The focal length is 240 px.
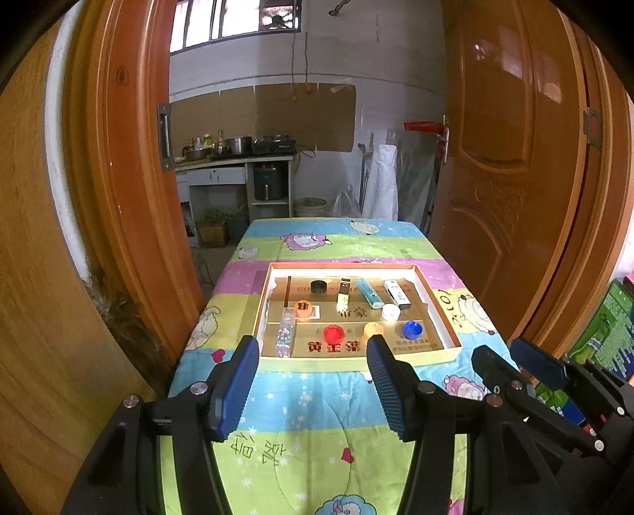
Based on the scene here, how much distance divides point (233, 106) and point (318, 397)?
7.709 ft

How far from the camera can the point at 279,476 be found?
0.188m

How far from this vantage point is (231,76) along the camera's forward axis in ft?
5.102

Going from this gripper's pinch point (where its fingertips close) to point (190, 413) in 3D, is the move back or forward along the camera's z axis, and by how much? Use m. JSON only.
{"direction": "back", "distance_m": 0.067}

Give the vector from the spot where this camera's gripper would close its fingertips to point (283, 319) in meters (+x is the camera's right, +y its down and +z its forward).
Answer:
(-0.045, 0.028, 0.226)

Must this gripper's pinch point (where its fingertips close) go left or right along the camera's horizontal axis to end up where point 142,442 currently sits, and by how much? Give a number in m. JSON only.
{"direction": "left", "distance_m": 0.054}

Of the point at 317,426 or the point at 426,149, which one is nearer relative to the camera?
the point at 317,426

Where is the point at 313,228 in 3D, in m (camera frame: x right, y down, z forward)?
(-0.002, -0.142, 0.702)

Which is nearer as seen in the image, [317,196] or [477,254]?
[477,254]

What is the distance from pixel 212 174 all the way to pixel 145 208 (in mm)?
1609

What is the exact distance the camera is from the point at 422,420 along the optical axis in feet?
0.206

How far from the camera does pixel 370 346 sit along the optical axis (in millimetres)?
112

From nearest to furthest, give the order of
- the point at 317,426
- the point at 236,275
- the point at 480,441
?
the point at 480,441
the point at 317,426
the point at 236,275

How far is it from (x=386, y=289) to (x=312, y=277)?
5.80 inches

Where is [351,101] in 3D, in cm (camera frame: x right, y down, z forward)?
(32.8, -155.5, 172.9)

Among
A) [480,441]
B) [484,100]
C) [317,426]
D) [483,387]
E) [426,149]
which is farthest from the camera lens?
[426,149]

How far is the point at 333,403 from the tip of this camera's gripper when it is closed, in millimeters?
183

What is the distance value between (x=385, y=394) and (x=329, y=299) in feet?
1.106

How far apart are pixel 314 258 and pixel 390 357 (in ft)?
1.523

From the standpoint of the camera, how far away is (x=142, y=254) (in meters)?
0.249

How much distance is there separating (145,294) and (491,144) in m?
1.032

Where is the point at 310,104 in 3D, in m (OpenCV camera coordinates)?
(-0.033, -1.513, 1.753)

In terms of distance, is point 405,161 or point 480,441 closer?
point 480,441

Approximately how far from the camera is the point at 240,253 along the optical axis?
57.2 centimetres

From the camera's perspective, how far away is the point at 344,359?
288 millimetres

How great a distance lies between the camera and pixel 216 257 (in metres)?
1.788

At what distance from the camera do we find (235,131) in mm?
1861
